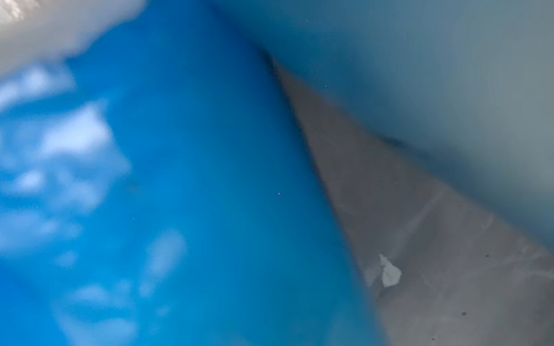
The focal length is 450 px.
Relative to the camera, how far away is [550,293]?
180mm

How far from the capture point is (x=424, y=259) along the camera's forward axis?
163mm

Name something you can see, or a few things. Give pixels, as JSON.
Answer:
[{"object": "blue pack", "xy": [159, 249]}]

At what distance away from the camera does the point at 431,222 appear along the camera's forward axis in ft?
0.516

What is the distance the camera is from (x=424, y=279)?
16.7 cm

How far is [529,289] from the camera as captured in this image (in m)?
0.177

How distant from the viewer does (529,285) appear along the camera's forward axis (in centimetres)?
17.7

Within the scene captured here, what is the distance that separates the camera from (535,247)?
0.556 ft
